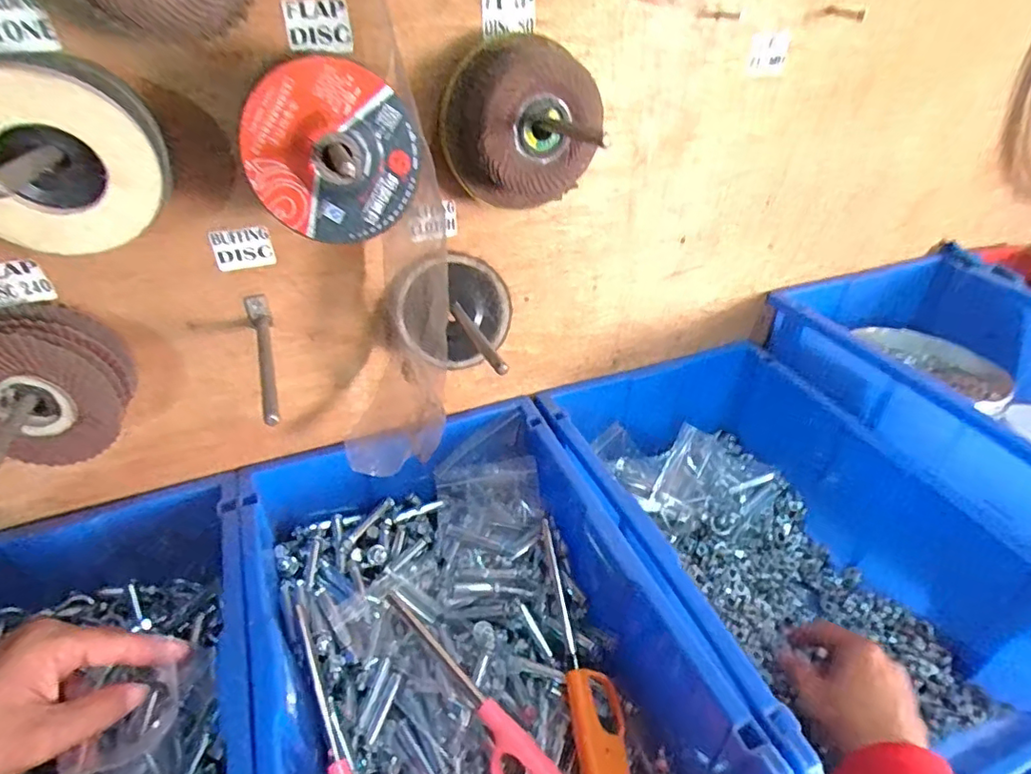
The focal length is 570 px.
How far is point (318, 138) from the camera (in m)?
0.322
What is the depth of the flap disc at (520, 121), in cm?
41.3
